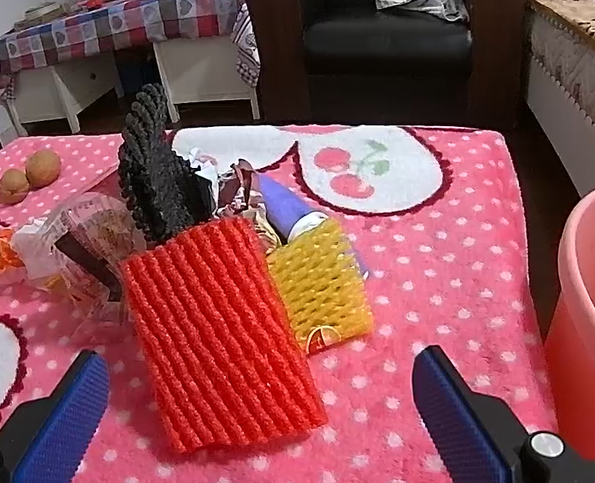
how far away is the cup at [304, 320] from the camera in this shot I'd need a view that shows the cup, and this one doesn't.
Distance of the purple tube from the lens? Looks like 26.3 cm.
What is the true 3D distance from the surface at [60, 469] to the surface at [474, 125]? About 155.6 cm apart.
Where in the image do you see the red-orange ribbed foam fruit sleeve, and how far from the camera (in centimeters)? [222, 346], 17.4 cm
